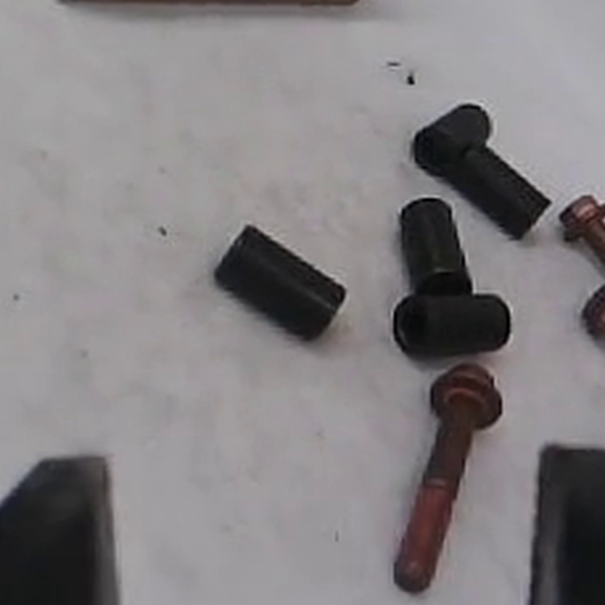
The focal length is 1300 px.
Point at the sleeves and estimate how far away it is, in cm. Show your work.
Position in the image: (278, 281)
Edges: (228, 251), (332, 320)
Span in pixels = sqrt((332 - 228)^2 + (320 - 251)^2) = 125 px
Actual span ≈ 3.3 cm
Distance from the camera = focal length * actual span / span in pixels = 1300 * 3.3 / 125 = 34.3 cm
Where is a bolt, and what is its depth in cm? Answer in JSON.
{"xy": [442, 468], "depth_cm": 33.0}
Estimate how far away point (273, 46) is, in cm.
47.0
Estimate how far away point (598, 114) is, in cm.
57.1
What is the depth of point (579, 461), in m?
0.113
